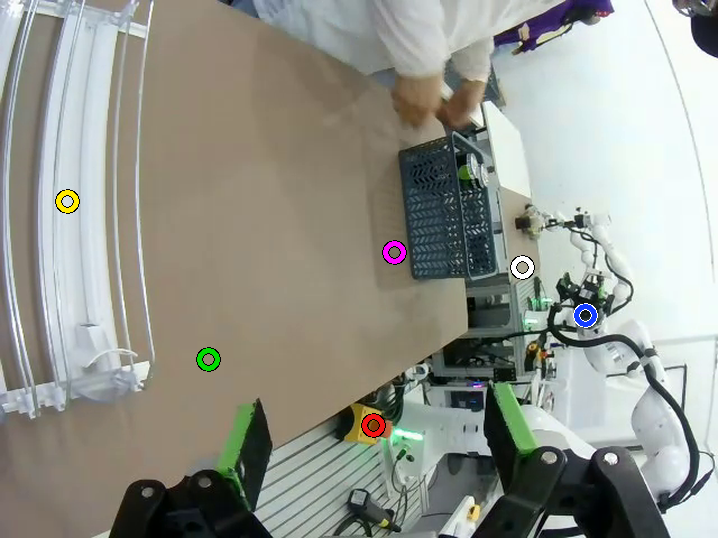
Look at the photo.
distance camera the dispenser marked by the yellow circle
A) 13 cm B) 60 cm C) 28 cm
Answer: C
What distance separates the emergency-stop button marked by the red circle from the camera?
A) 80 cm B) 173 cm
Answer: A
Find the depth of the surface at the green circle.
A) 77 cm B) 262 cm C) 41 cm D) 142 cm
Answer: C
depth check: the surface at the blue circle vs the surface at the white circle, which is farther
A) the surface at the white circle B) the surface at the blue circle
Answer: A
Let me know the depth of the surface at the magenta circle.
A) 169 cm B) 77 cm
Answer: B
